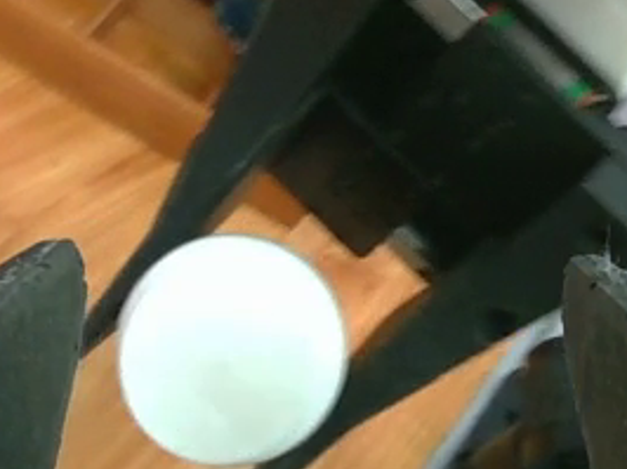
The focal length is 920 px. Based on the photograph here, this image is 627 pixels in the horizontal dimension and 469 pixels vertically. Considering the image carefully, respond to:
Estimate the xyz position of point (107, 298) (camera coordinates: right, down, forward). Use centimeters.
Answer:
(-5.0, 1.5, 22.6)

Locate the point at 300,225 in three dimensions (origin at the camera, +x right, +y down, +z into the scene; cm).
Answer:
(-0.9, -0.7, 61.0)

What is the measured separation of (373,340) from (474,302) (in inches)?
1.33

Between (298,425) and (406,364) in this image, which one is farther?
(406,364)

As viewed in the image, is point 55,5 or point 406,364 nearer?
point 406,364

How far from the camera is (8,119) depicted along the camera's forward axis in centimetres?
54.9

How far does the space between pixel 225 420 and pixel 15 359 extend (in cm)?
6.9

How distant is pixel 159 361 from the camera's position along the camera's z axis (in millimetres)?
181

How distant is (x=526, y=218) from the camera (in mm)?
220

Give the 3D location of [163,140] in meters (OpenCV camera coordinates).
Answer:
(-0.095, -0.060, 0.580)

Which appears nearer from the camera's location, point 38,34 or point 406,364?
point 406,364

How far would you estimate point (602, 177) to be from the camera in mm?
190

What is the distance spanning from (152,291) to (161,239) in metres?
0.040

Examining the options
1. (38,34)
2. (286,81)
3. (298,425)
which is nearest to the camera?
(298,425)

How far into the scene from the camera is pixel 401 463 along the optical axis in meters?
0.552

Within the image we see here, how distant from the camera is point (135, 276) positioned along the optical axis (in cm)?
22.1

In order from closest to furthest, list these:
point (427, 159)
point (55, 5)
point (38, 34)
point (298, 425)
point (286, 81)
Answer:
point (298, 425) → point (286, 81) → point (427, 159) → point (38, 34) → point (55, 5)

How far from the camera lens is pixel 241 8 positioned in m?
0.582

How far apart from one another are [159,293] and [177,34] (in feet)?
1.522

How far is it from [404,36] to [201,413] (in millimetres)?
98

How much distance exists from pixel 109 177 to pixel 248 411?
1.322ft

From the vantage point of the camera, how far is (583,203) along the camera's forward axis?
0.190m

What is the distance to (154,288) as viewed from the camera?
0.182 m
